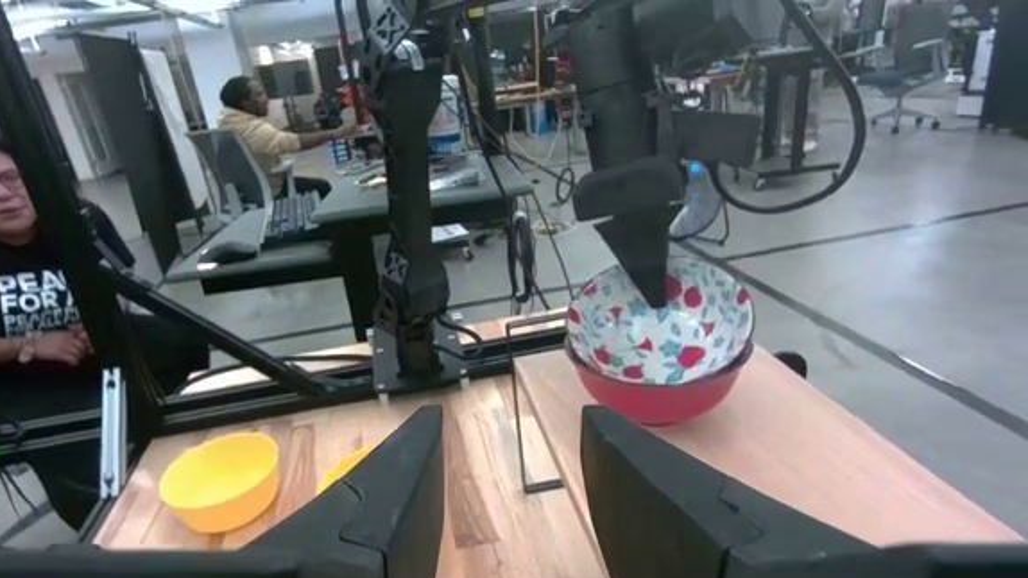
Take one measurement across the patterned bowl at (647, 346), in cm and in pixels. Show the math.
Actual size ≈ 11.9 cm
Edge pixels: (568, 320), (753, 320)
Apparent size = 753 - 568 = 185 px
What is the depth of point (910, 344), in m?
2.314
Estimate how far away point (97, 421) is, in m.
0.756
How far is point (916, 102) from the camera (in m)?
5.014
